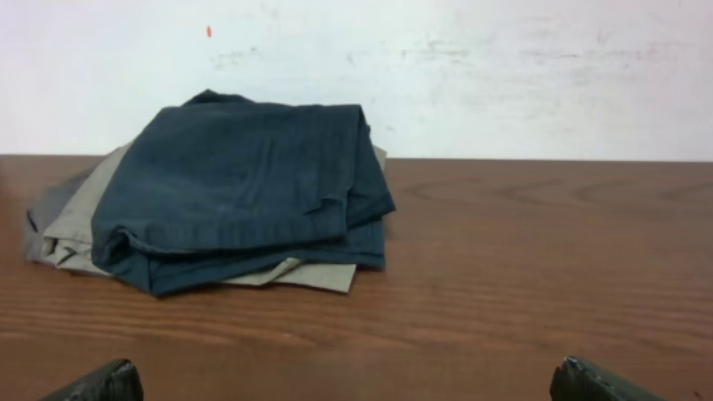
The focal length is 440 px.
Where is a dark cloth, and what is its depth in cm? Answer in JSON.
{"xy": [248, 187], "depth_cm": 41.4}
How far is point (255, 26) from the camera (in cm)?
54.1
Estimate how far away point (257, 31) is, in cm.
54.4
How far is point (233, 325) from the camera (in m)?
0.344
